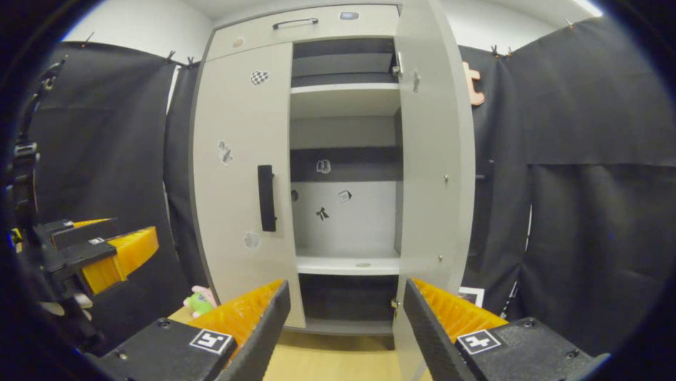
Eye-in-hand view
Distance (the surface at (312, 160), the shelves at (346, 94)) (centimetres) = 35.2
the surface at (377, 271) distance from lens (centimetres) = 52.7
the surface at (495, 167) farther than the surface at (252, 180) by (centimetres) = 41.4
